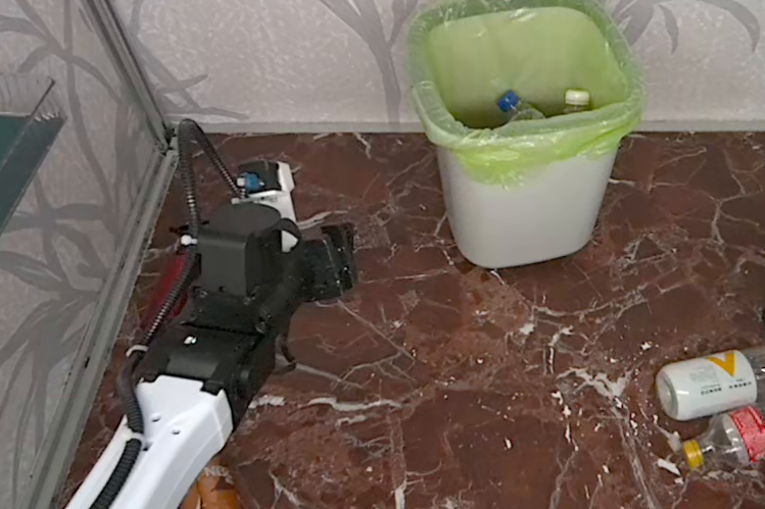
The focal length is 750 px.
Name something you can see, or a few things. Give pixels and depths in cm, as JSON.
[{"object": "blue cap water bottle", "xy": [512, 101], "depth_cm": 106.0}, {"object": "white trash bin", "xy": [547, 215], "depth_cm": 105.8}, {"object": "green bin liner bag", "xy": [516, 85], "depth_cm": 108.1}]
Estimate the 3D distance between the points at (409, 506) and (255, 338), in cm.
36.9
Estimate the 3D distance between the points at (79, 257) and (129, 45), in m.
0.323
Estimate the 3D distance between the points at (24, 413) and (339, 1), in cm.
68.0
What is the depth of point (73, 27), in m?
1.042
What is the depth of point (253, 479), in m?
0.873
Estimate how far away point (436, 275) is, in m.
1.060
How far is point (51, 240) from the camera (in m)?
0.992
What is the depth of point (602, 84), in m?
0.936
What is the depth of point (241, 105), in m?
1.251
